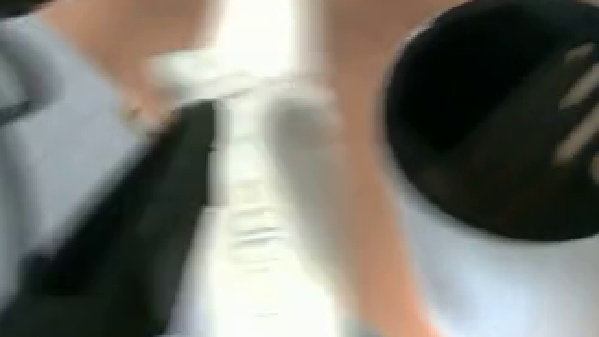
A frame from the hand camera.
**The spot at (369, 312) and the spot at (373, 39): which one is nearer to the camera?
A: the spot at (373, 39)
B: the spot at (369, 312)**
B: the spot at (369, 312)

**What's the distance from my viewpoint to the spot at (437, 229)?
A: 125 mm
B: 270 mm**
B: 270 mm

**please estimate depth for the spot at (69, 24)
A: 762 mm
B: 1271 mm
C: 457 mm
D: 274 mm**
A: 762 mm

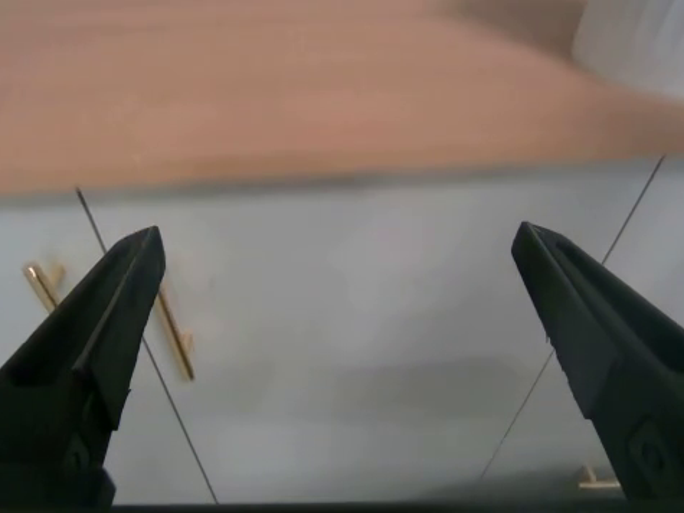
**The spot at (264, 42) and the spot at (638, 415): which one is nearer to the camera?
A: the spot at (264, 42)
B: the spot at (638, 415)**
B: the spot at (638, 415)

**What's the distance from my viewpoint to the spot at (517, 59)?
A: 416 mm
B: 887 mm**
A: 416 mm

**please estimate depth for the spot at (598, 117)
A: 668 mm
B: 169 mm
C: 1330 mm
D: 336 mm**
D: 336 mm

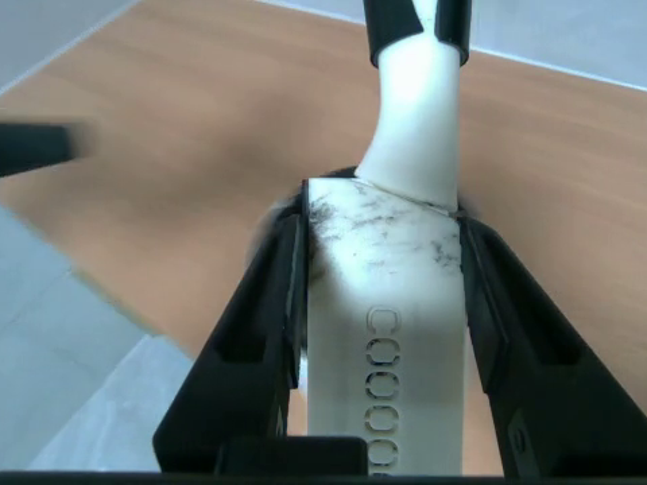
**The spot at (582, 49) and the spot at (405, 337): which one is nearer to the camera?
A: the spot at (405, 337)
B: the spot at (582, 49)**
A: the spot at (405, 337)

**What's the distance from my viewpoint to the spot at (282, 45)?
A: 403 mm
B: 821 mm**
B: 821 mm

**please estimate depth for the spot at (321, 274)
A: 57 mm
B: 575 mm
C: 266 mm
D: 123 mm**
D: 123 mm

